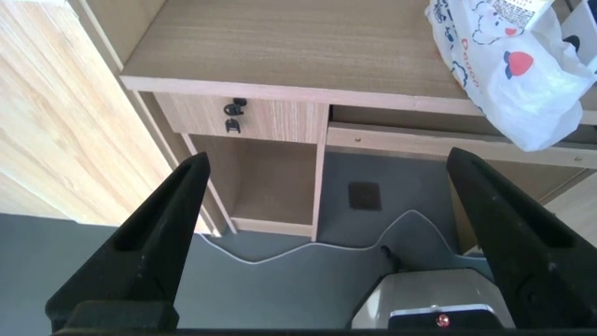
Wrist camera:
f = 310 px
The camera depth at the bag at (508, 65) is 34.2 cm.
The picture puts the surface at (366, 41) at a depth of 50.0 cm.
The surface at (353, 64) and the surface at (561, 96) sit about 25.8 cm from each other.
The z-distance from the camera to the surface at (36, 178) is 76.2 cm.
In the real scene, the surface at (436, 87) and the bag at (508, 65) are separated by 10.9 cm, point to point.
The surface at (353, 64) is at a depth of 46.7 cm.
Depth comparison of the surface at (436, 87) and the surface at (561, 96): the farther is the surface at (436, 87).
